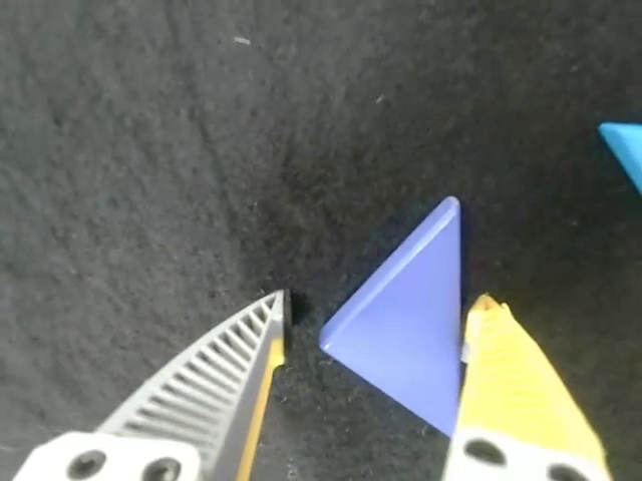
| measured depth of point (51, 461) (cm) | 6.9 |
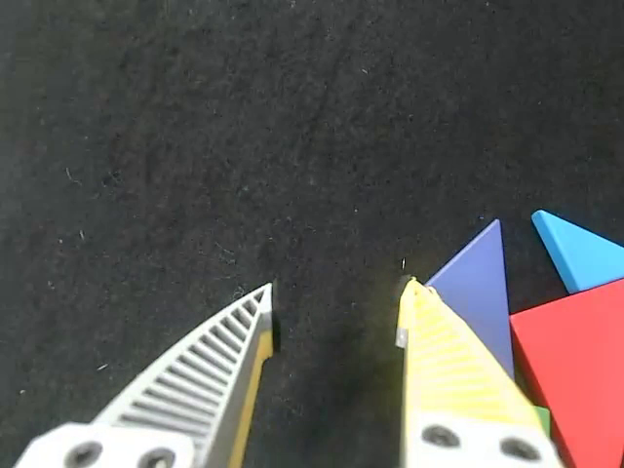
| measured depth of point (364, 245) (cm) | 17.8 |
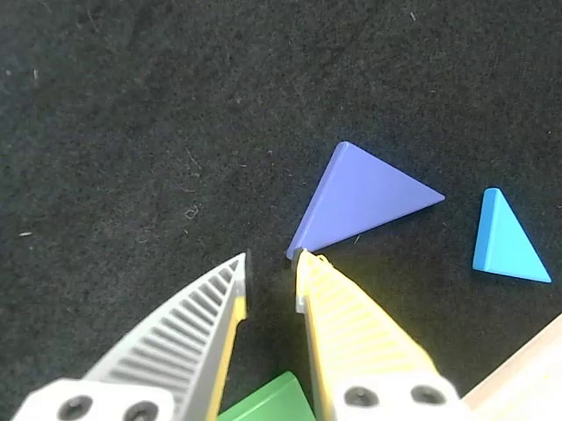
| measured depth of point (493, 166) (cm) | 17.0 |
